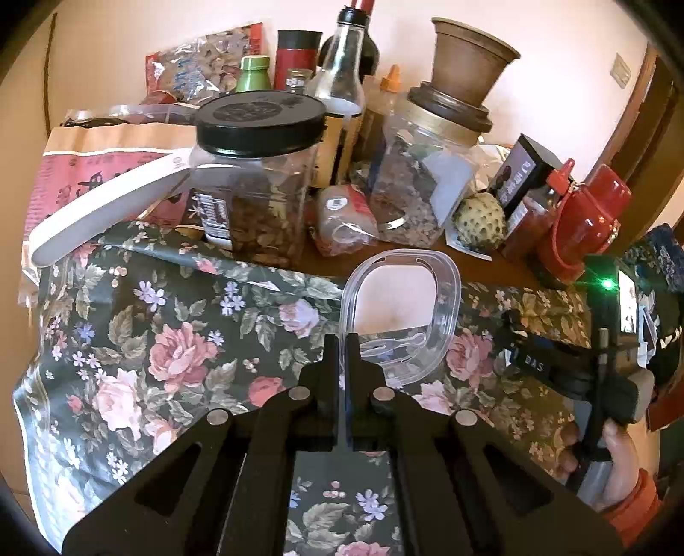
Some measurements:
[request] I want the one farther from the camera, the point at (178, 349) or the point at (387, 262).
[reply] point at (178, 349)
[request] The point at (452, 267) — depth? (Unit: centimetres) Number only.
[reply] 14.0
[request] From this vantage point, how far off is the point at (373, 442)? (Unit: centimetres) Number only.
[reply] 6.7
[request] whats closer to the camera the point at (152, 119) or the point at (426, 91)
[reply] point at (426, 91)
[request] What depth would a depth sensor at the camera report for the point at (228, 318)? (Unit: centimetres) Number only.
[reply] 20.0
[request] Report the point-to-point distance between the point at (373, 442) and the point at (426, 91). (Unit: centimetres) Number only.
[reply] 24.6
